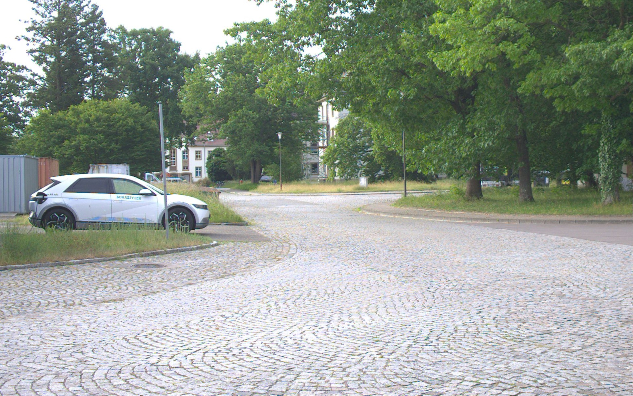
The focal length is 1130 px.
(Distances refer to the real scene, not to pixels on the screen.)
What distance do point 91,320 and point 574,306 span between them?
5427mm

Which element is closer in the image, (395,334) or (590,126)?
(395,334)

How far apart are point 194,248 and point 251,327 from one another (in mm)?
12533

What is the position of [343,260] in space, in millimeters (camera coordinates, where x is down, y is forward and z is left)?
(1215, 20797, -527)

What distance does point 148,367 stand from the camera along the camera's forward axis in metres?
8.92

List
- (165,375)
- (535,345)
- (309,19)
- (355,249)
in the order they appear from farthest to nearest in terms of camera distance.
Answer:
(309,19) → (355,249) → (535,345) → (165,375)

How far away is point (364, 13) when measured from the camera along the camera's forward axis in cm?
4241

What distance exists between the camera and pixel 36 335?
37.6ft

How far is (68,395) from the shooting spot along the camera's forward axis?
7971mm

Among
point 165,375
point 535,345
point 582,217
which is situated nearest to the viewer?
point 165,375

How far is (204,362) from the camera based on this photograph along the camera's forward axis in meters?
9.09

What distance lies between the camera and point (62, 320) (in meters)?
13.1

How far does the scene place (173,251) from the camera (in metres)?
22.7

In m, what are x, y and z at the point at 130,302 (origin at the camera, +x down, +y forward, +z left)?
(1.46, 15.25, 2.48)

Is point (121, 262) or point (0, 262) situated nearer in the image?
point (0, 262)

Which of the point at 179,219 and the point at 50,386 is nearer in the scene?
the point at 50,386

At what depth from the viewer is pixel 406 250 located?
23.0m

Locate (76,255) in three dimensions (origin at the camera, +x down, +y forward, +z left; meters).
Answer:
(1.14, 20.91, 4.41)

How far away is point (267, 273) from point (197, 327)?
25.9 ft

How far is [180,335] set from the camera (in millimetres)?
10676

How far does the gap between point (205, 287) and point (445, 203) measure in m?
31.7

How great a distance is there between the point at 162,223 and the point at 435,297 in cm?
1594

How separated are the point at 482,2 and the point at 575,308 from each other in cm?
2206
